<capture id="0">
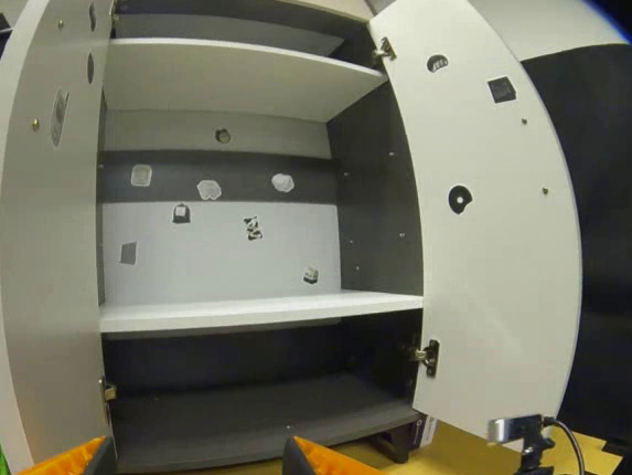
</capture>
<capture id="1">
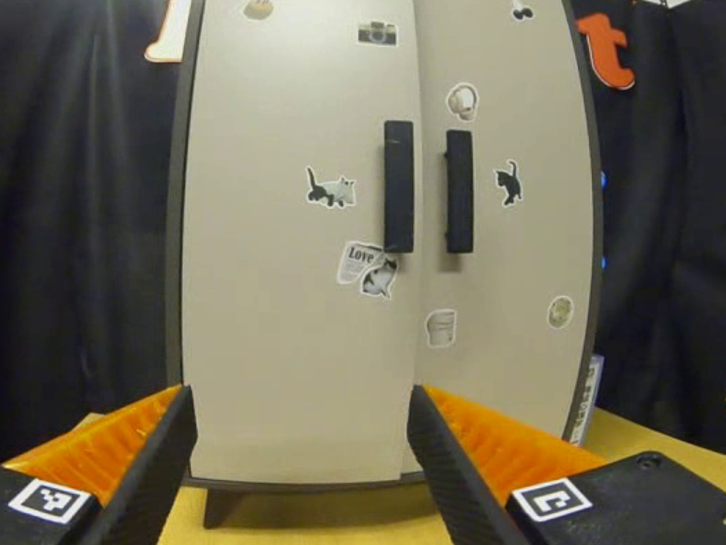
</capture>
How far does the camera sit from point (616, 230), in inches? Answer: 44.1 inches
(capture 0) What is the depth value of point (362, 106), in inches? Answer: 26.5 inches
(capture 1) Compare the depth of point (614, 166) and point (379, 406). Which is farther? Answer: point (614, 166)
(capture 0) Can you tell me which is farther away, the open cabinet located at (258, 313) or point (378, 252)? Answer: point (378, 252)
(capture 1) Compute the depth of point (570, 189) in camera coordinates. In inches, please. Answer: 19.5 inches
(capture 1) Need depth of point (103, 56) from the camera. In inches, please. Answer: 33.4 inches
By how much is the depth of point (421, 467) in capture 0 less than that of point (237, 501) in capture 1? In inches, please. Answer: 3.4 inches
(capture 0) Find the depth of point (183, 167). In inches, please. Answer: 25.4 inches
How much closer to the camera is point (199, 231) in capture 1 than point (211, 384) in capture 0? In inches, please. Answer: 7.1 inches
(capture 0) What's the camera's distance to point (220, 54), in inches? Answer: 19.1 inches
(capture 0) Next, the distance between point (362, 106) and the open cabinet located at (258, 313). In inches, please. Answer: 20.4 inches
